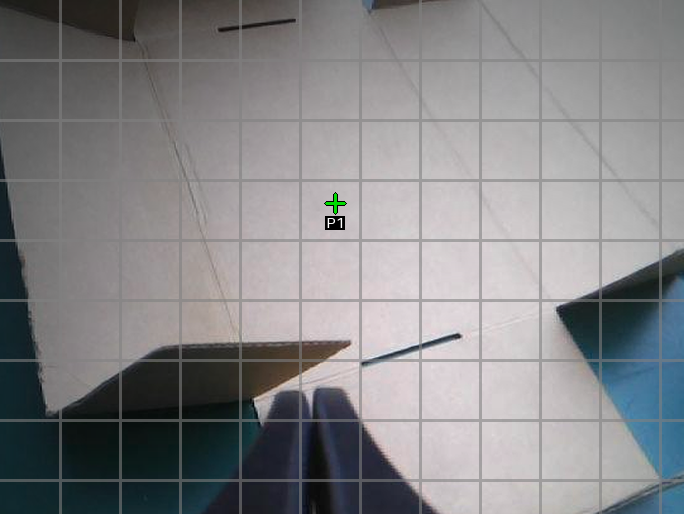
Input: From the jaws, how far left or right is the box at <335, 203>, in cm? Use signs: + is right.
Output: 2.0
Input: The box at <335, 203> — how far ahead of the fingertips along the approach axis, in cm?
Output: 27.2
